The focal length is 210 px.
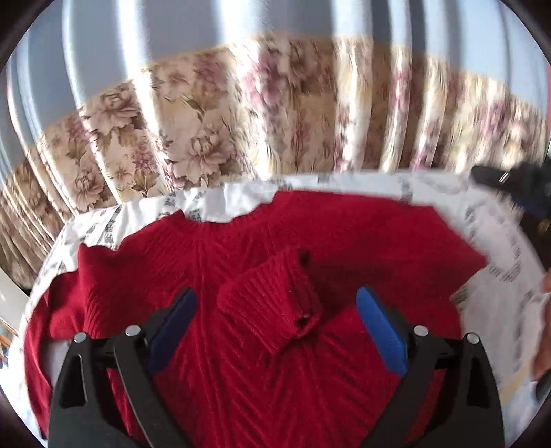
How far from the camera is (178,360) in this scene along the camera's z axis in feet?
0.459

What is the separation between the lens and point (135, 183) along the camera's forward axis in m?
0.536

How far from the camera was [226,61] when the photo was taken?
347 millimetres

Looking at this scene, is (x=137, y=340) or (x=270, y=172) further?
(x=270, y=172)

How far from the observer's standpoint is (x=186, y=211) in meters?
0.302

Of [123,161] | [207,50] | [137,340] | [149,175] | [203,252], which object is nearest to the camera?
[137,340]

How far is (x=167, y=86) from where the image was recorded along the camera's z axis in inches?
12.77

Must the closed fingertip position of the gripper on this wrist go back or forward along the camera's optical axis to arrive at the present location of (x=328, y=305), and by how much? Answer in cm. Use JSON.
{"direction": "forward", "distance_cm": 3.0}

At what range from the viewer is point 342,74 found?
0.337 m

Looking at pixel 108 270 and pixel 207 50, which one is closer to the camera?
pixel 108 270

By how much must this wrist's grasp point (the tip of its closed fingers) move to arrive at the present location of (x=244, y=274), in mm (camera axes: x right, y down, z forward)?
(-27, 7, 48)

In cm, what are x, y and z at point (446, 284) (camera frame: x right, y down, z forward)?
(16.3, 5.6, 14.8)

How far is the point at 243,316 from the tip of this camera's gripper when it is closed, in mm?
52

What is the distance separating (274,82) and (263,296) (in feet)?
1.193

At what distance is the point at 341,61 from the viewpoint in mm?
316

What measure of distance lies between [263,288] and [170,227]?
0.164 meters

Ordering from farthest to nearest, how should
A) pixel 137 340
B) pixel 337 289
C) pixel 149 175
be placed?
pixel 149 175 > pixel 337 289 > pixel 137 340

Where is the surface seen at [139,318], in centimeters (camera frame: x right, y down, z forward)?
(-13.0, 8.8, 15.7)

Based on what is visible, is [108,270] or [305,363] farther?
[108,270]

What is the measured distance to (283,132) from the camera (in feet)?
1.346

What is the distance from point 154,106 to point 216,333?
43.3cm

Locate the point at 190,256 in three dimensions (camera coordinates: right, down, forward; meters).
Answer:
(-0.096, 0.034, 0.224)

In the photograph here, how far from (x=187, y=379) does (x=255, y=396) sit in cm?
5.8

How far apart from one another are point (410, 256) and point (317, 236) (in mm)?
99

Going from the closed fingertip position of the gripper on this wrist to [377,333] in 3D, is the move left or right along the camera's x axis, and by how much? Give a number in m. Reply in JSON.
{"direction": "right", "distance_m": 0.047}

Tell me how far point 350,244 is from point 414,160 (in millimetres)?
438

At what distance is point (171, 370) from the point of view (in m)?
0.132
